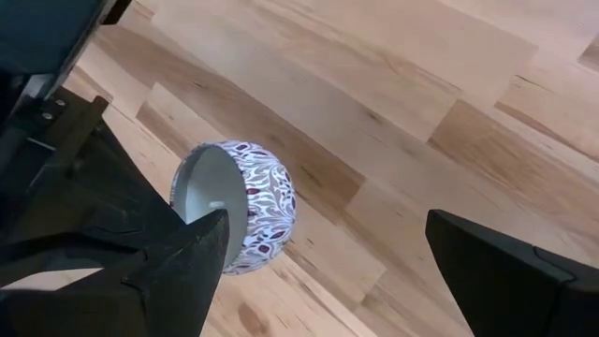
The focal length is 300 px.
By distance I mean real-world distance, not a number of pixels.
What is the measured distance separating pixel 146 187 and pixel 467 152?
0.195 metres

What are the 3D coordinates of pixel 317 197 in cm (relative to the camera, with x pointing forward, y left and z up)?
(24.1, -0.9, -2.2)

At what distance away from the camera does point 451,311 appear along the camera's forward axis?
203 millimetres

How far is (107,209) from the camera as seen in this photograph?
110mm

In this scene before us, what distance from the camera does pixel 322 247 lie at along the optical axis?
23.7 cm

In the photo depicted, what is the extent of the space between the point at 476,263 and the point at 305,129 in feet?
0.600

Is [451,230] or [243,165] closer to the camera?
[451,230]

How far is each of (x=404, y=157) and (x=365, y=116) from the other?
43mm

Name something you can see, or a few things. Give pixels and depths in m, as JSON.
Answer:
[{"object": "small round candle cup", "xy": [252, 206], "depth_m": 0.121}]

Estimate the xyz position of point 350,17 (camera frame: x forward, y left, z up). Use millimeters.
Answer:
(241, -36, 121)

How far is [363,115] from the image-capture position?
23.2 cm

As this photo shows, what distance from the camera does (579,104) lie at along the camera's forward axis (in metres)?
0.185

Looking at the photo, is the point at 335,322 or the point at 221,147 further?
the point at 335,322

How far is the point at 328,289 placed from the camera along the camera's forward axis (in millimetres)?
234

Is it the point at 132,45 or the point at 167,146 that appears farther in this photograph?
the point at 132,45

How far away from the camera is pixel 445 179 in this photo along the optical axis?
0.686 ft

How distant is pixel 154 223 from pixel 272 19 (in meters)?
0.210

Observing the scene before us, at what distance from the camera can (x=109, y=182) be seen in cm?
11.8
